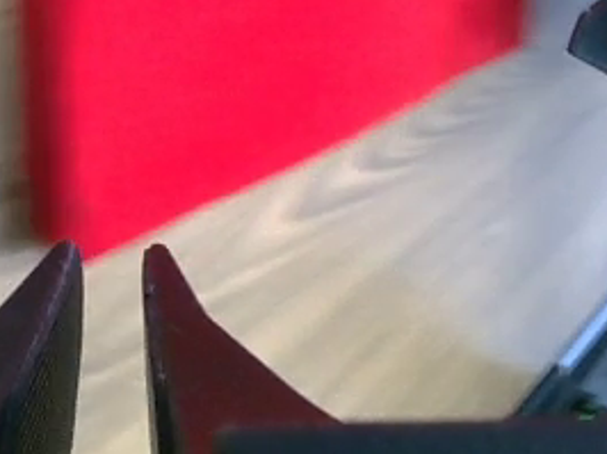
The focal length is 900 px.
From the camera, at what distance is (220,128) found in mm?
202

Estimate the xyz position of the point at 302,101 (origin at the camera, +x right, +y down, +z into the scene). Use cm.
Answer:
(-0.1, -3.2, 22.7)

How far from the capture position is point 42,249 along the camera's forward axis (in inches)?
6.93

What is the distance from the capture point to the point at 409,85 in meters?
0.27

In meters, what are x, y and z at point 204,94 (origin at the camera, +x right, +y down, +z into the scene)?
(-0.022, -0.029, 0.194)

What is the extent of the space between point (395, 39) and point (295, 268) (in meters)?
0.07

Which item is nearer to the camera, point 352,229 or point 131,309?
point 131,309

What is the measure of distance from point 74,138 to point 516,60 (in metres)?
0.23

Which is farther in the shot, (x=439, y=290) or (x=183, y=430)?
(x=439, y=290)

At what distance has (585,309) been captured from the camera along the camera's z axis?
0.52 m

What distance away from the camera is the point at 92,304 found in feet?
0.64

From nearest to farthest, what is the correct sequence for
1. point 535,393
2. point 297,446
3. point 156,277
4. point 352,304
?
point 297,446 < point 156,277 < point 352,304 < point 535,393

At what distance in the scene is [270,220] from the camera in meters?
0.24

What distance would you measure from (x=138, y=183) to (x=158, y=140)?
0.034 feet

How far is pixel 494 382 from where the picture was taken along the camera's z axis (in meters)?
0.43

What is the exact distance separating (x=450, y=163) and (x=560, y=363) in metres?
0.22

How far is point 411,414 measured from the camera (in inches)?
14.20

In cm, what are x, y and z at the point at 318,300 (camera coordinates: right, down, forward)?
(0.4, 2.2, 27.6)

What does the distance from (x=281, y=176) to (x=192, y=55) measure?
0.06m

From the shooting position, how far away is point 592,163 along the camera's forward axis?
46.1 cm

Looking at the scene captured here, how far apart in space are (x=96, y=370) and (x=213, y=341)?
108mm

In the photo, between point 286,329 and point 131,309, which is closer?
point 131,309

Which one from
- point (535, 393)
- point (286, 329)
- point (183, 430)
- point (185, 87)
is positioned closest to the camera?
point (183, 430)
